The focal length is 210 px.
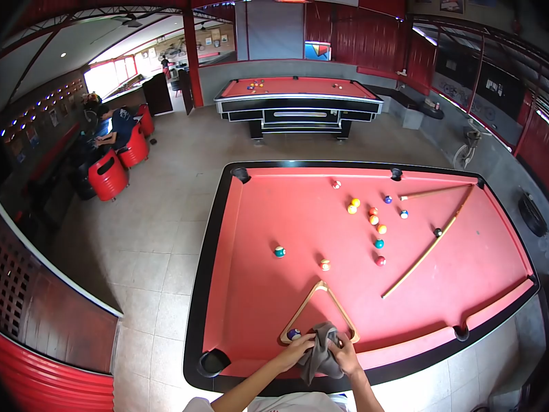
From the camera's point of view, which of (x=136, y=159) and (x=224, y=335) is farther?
(x=136, y=159)

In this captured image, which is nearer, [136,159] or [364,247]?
[364,247]

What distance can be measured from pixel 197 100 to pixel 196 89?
0.858 feet

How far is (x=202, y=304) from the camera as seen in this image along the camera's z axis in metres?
0.680

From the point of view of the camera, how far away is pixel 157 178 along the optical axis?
241.2 cm

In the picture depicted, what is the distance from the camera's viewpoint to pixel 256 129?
8.263 feet

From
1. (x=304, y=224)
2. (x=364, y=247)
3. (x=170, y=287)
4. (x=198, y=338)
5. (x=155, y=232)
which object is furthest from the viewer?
(x=155, y=232)

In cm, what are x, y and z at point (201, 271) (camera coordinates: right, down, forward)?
(-29.1, 25.9, 77.6)

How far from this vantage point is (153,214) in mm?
2044

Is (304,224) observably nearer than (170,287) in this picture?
Yes

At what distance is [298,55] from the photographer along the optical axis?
3.212 metres

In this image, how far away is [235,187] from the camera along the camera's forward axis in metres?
1.128

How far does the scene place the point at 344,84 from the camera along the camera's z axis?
255.7 centimetres

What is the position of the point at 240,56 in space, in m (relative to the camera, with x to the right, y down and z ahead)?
(-0.675, -2.915, 3.342)

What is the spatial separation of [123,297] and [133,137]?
2.166m

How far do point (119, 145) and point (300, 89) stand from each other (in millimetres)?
2531

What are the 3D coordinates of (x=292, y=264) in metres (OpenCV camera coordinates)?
(0.072, 0.241, 0.843)

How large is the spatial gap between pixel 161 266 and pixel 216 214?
1066 mm

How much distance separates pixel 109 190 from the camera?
206.0 centimetres

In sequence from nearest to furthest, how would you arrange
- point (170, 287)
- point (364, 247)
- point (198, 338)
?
1. point (198, 338)
2. point (364, 247)
3. point (170, 287)

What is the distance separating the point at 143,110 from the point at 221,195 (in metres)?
3.227

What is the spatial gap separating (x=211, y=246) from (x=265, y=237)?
0.241m

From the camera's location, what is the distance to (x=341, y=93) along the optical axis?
2218mm
